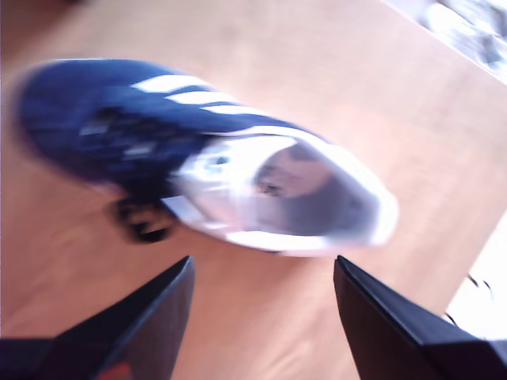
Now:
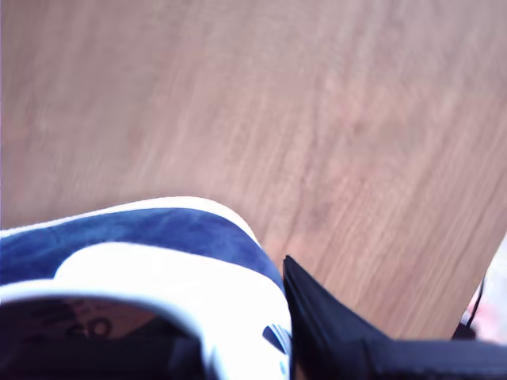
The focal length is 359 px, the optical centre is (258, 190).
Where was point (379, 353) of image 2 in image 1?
on the gripper
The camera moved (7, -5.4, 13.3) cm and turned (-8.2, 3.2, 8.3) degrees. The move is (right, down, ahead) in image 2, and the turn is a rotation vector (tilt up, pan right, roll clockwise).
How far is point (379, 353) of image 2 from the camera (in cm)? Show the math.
In image 1: it moves with the camera, so can't triangulate
Depth: about 5.5 cm
